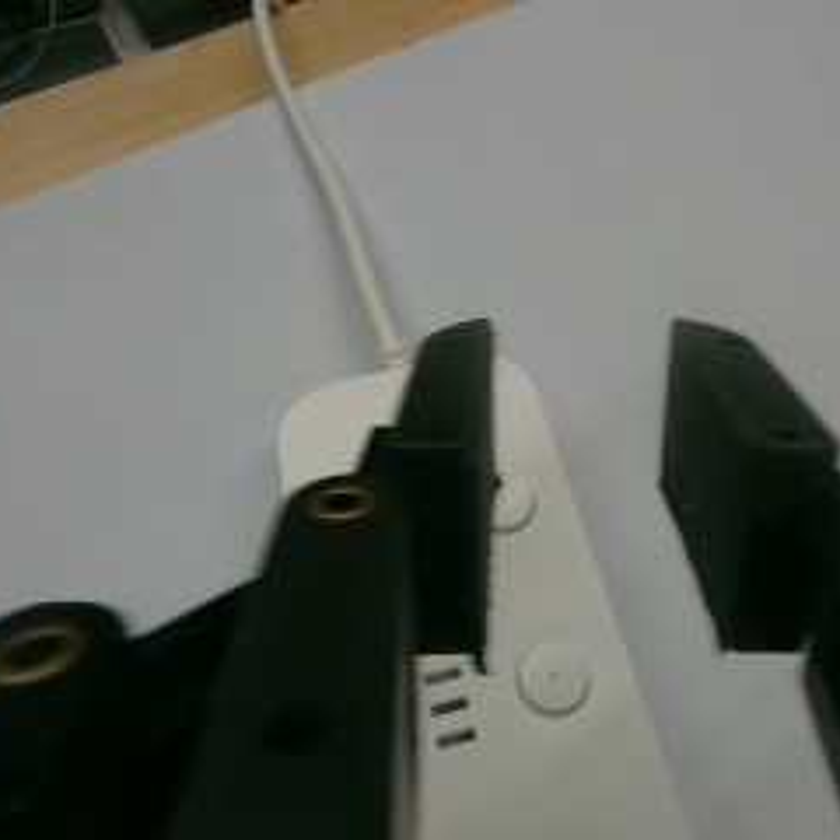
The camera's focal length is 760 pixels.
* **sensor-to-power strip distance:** 15cm.
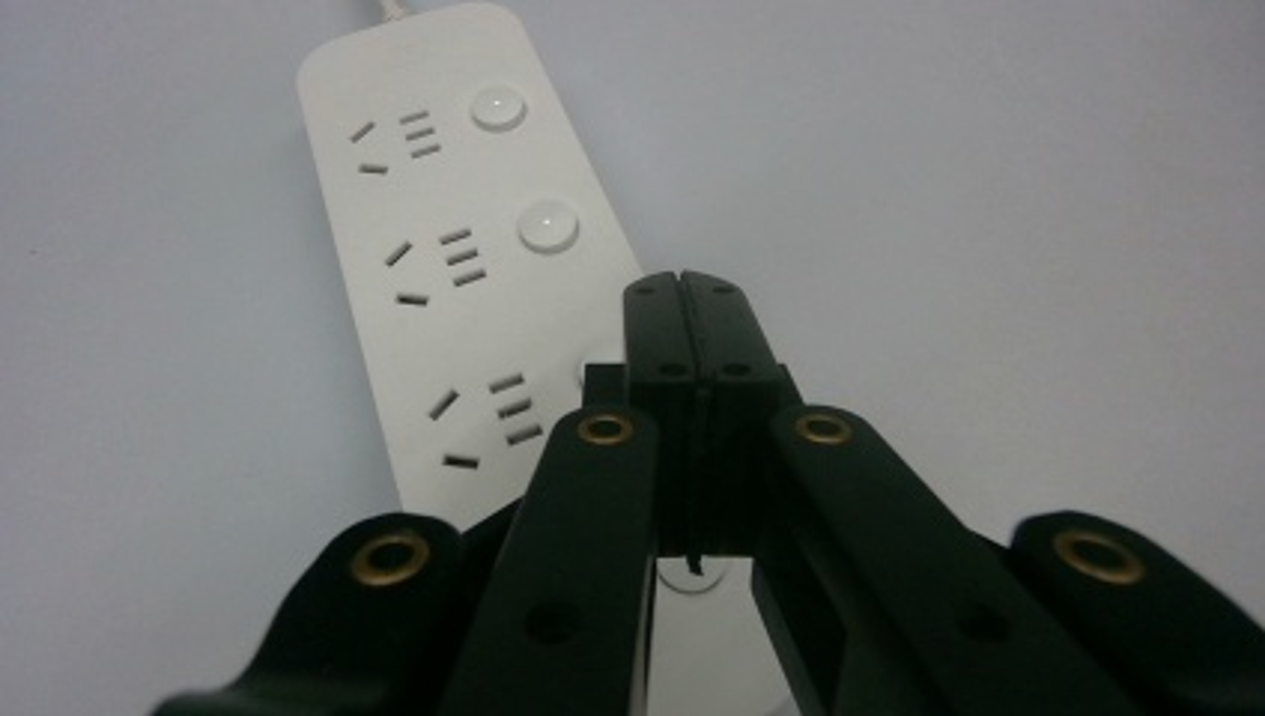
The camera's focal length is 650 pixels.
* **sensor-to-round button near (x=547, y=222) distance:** 16cm.
